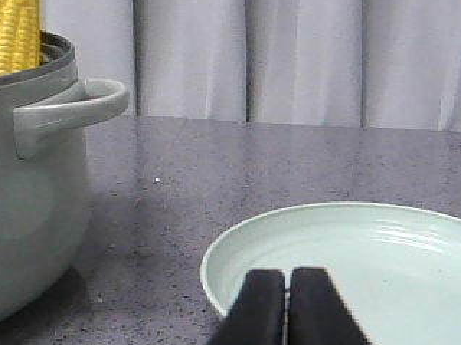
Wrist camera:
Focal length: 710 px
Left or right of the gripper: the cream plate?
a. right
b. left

a

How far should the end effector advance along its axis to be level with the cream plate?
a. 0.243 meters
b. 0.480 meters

a

